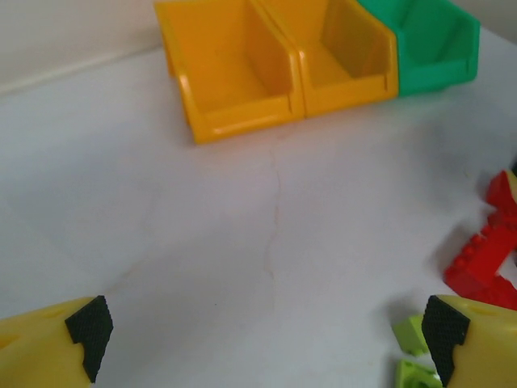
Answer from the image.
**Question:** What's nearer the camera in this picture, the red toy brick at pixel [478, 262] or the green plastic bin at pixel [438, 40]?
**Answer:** That's the red toy brick.

